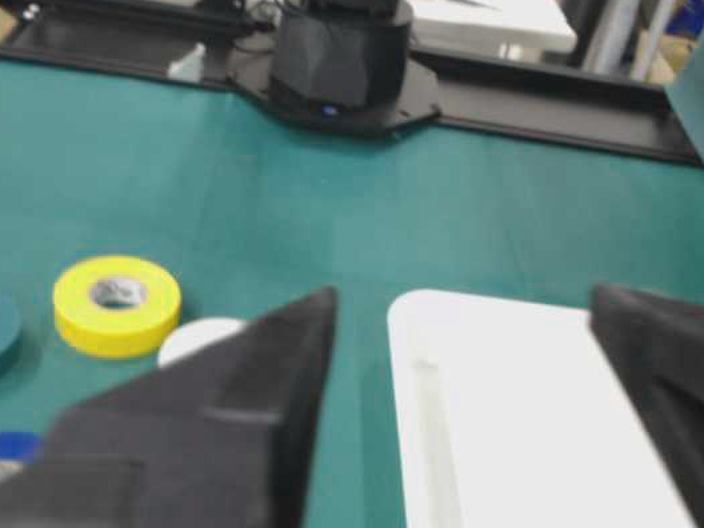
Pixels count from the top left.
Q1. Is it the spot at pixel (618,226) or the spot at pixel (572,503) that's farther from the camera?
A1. spot at pixel (618,226)

